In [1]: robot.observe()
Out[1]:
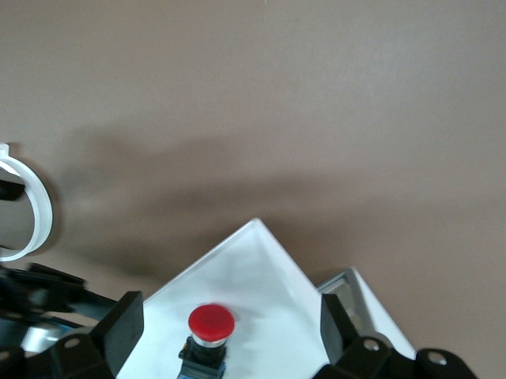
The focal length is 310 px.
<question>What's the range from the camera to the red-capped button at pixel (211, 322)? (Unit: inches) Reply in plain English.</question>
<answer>I'd say 9.9 in.</answer>
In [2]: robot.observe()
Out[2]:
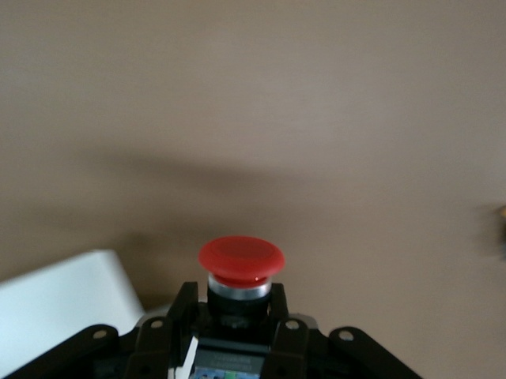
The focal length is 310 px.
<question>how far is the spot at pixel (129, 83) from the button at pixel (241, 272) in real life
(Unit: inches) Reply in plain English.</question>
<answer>They're about 14.3 in apart.</answer>
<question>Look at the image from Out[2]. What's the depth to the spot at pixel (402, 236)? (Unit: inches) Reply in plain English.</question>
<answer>Roughly 17.3 in from the viewpoint.</answer>
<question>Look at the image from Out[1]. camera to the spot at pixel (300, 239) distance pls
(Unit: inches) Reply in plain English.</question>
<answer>Close to 15.7 in.</answer>
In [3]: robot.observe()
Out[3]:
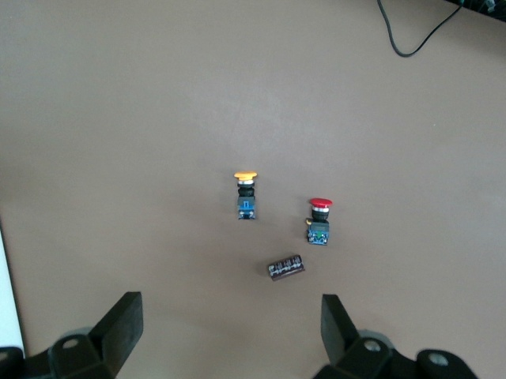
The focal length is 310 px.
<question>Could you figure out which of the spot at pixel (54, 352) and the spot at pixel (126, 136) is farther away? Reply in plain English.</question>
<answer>The spot at pixel (126, 136), by depth.</answer>
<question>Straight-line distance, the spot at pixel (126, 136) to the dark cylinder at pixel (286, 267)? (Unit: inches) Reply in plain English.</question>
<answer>Looks like 14.5 in.</answer>
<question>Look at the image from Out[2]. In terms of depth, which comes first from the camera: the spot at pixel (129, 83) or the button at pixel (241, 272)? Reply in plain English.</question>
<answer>Should be the button at pixel (241, 272).</answer>
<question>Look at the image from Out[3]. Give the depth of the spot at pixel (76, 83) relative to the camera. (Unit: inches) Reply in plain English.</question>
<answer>Close to 21.3 in.</answer>
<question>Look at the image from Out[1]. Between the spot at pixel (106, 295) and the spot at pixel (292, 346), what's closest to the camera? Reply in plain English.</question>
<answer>I'd say the spot at pixel (292, 346).</answer>
